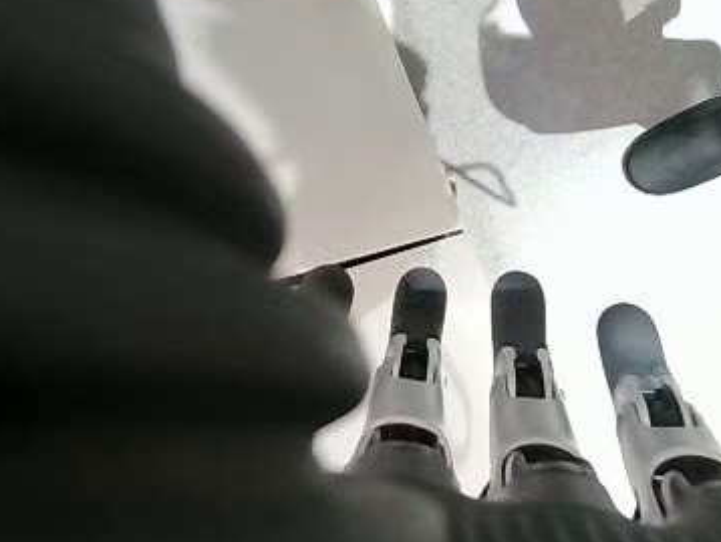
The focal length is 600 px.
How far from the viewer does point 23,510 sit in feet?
0.156

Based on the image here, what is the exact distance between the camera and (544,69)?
0.537m

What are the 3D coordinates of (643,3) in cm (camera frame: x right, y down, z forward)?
(24.6, -23.4, 50.6)

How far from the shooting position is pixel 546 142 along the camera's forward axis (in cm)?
54.3

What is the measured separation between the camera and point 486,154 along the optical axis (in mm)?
560

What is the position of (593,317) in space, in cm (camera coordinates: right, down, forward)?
(21.8, 4.3, 54.4)

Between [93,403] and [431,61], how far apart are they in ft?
1.843

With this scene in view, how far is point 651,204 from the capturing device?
1.707 ft

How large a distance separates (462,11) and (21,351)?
0.574 m

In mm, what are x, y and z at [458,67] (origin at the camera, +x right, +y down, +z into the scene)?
(93, -192, 561)

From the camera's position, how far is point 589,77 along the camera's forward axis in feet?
1.728

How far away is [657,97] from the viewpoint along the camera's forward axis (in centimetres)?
51.1

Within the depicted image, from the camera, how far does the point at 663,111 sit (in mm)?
511

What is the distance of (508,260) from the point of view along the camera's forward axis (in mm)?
562

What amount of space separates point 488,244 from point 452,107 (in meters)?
0.135
